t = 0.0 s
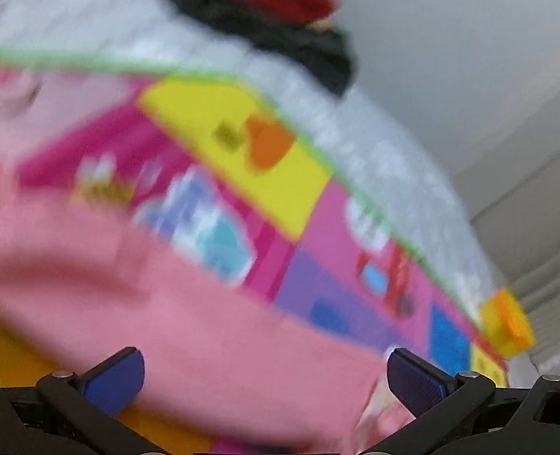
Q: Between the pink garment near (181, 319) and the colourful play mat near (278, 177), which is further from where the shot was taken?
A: The colourful play mat
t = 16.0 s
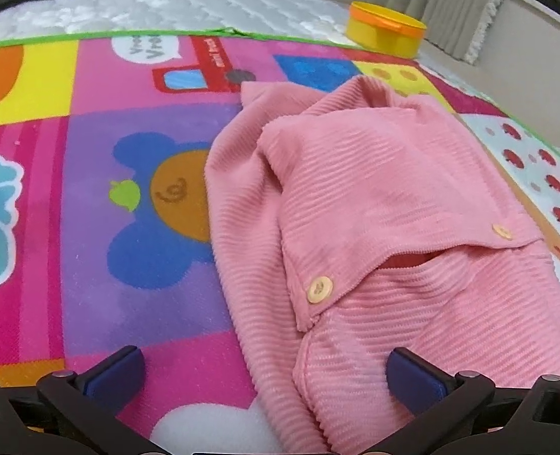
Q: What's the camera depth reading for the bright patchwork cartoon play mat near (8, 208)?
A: 7.1 inches
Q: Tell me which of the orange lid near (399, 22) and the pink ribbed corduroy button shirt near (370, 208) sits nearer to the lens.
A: The pink ribbed corduroy button shirt
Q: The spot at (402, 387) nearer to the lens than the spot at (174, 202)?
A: Yes
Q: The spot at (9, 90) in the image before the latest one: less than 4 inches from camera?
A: No
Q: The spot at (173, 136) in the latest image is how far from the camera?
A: 9.8 inches
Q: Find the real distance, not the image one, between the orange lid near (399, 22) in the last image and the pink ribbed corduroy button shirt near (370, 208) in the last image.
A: 16.9 inches
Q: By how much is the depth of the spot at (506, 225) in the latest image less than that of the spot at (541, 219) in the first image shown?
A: 44.9 inches
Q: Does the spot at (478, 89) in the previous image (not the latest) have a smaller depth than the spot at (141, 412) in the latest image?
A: No
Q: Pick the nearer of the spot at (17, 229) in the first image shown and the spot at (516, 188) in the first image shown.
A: The spot at (17, 229) in the first image shown
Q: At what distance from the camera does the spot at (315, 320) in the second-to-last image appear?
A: 11.7 inches
